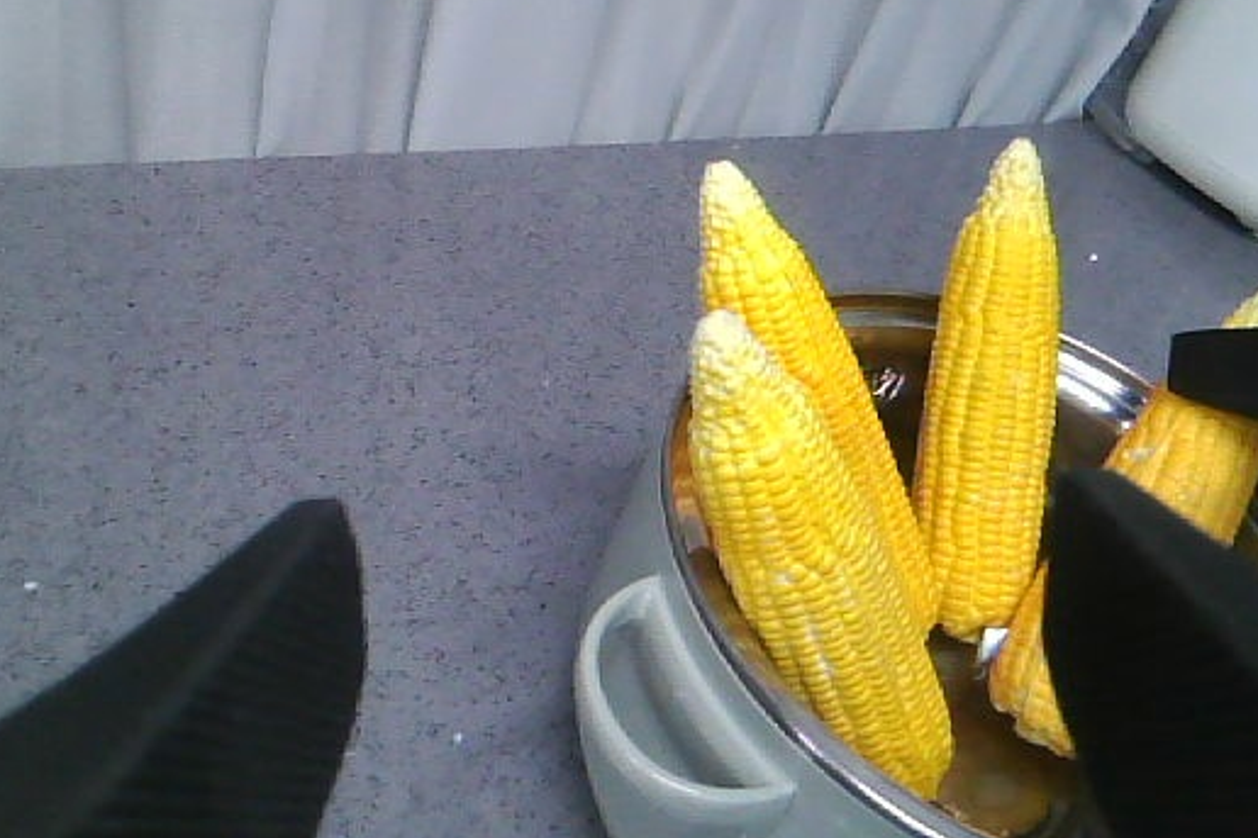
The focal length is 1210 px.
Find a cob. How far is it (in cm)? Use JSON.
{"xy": [788, 517], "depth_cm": 32.5}
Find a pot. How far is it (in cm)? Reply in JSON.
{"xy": [730, 792], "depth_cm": 30.4}
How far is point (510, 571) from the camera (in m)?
0.495
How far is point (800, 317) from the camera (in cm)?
38.8
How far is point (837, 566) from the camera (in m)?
0.334
